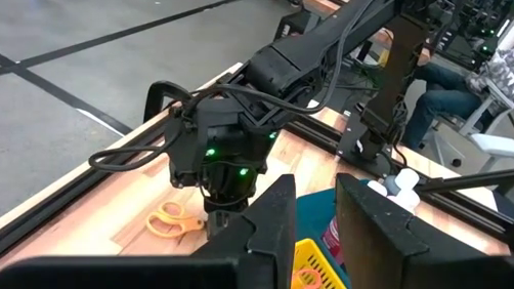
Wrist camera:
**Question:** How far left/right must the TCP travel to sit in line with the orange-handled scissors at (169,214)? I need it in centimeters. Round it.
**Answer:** Approximately 18 cm to the left.

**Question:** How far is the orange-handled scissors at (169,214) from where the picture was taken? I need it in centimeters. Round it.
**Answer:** It's about 48 cm away.

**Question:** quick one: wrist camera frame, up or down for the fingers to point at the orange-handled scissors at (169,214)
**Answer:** Move down in the image.

